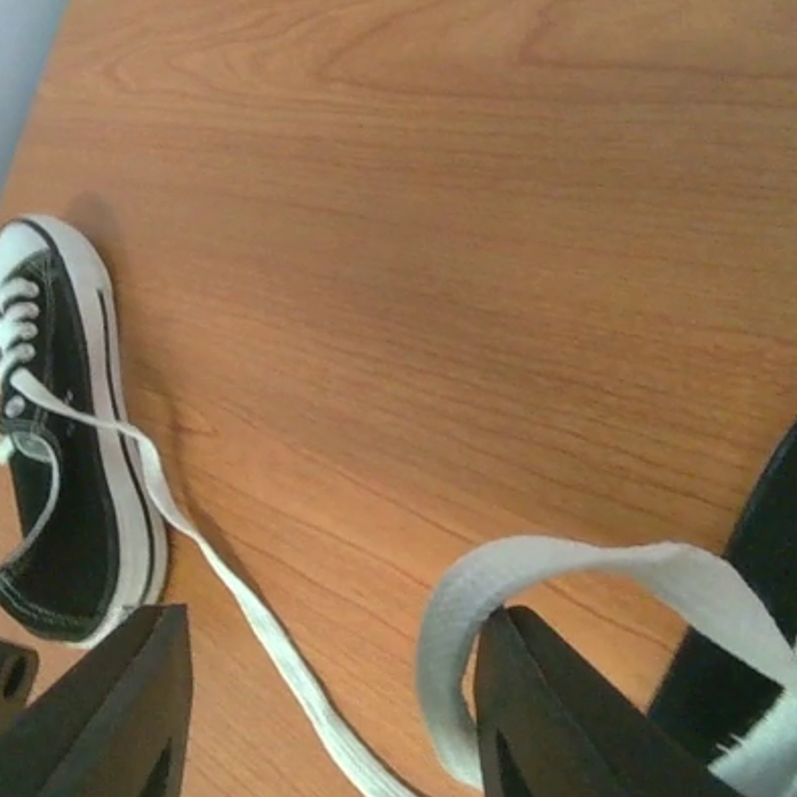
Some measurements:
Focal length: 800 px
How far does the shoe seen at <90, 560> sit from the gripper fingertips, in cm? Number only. 25.2
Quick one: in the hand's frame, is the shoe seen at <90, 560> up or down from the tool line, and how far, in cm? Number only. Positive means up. -14.0
